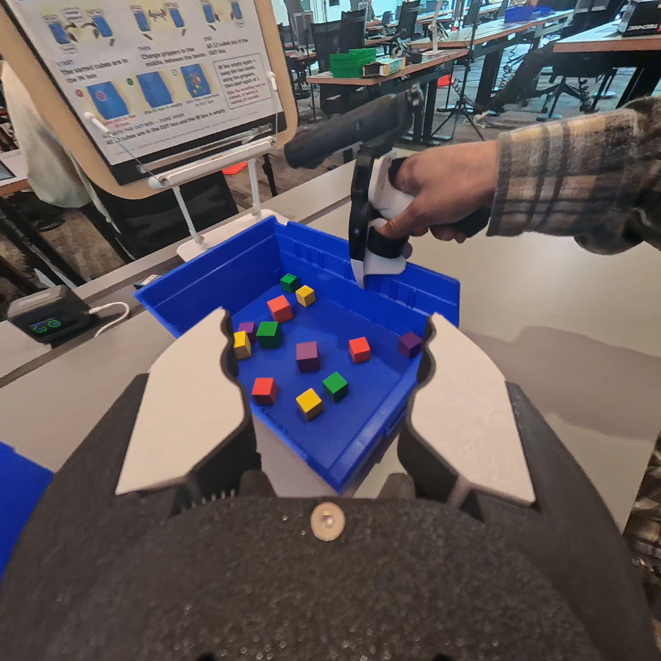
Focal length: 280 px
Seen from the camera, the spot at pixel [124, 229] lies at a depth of 1074 millimeters.
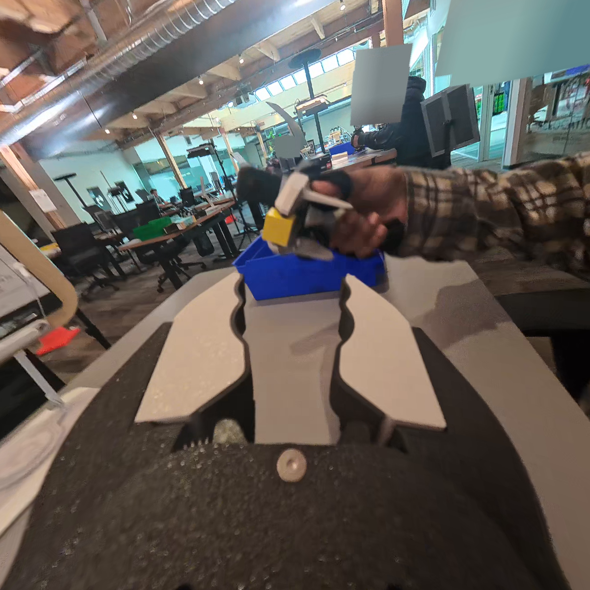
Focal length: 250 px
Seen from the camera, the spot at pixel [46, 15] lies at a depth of 2819 millimeters.
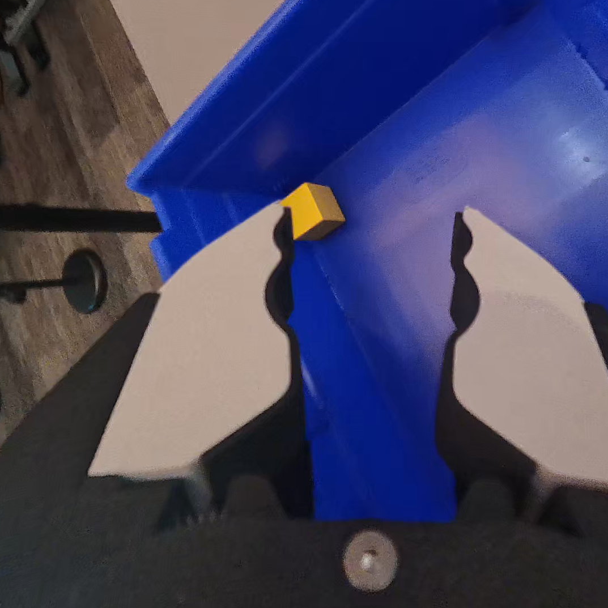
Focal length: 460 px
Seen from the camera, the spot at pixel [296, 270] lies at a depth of 277 millimeters.
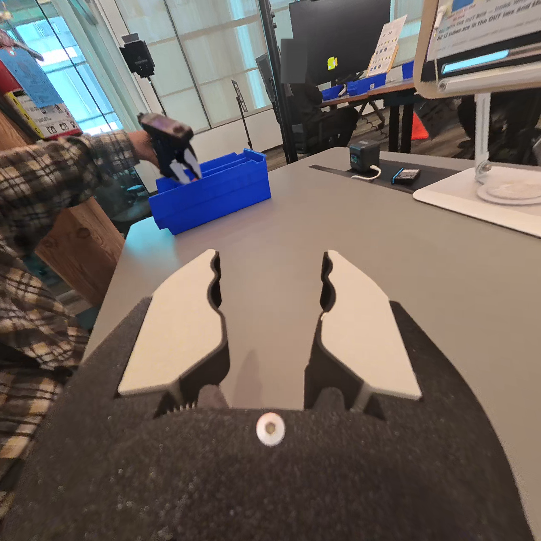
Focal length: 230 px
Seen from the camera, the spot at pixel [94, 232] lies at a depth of 734 millimeters.
